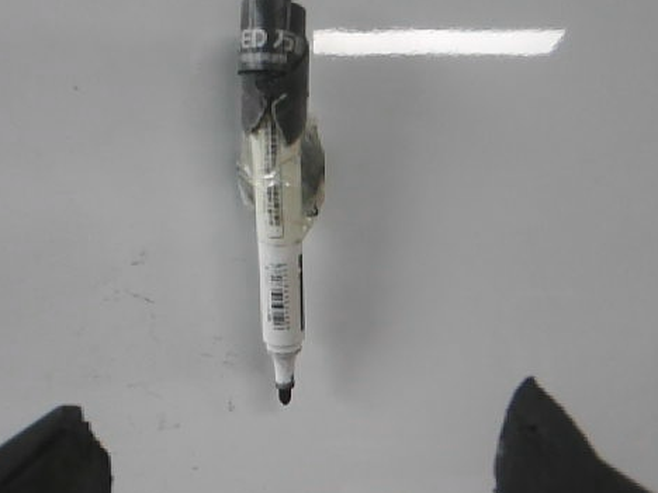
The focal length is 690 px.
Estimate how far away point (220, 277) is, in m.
0.250
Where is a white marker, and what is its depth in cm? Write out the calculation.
Location: (281, 264)
Edge pixels: (243, 200), (322, 200)
Apparent span = 322 - 243 = 79 px
Real span ≈ 2.6 cm
Distance = focal length * real span / apparent span = 690 * 2.6 / 79 = 22.7 cm
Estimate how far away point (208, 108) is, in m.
0.233
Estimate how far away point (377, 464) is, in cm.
27.6
